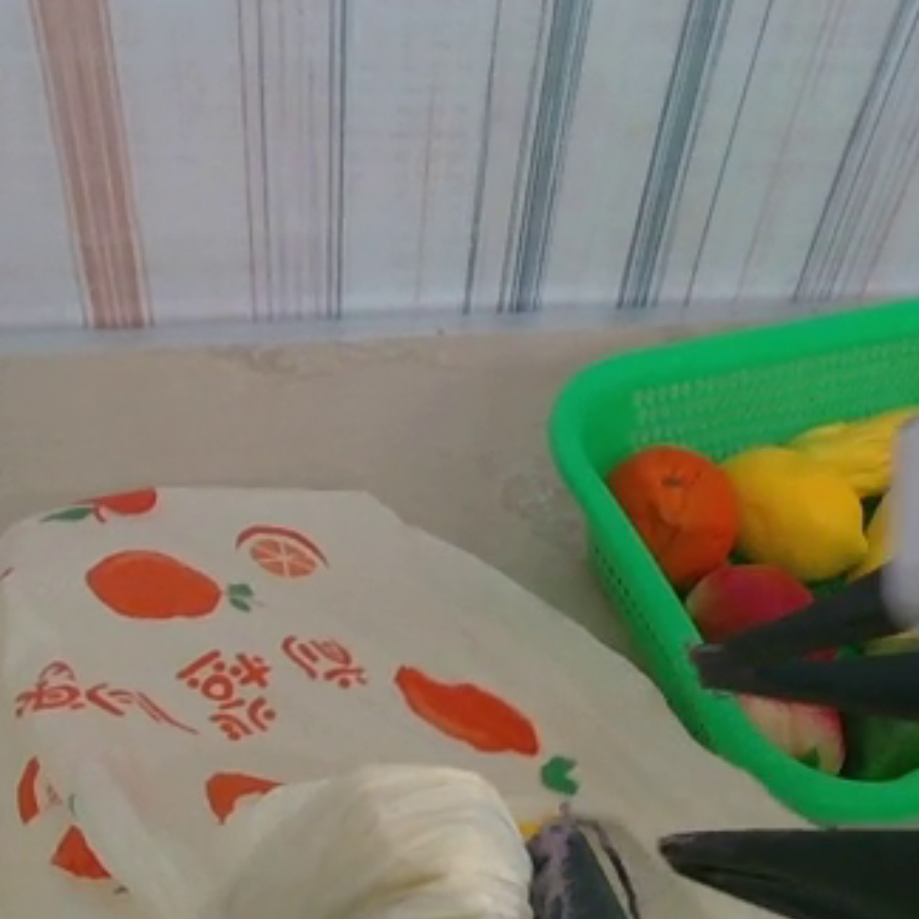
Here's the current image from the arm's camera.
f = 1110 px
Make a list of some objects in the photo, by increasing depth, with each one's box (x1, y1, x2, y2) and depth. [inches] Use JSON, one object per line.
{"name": "red apple", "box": [737, 695, 845, 774], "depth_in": 19.0}
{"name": "red apple", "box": [686, 564, 814, 641], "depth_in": 20.8}
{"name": "orange fruit", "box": [607, 445, 740, 590], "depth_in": 21.5}
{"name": "yellow lemon", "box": [723, 445, 868, 581], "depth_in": 22.2}

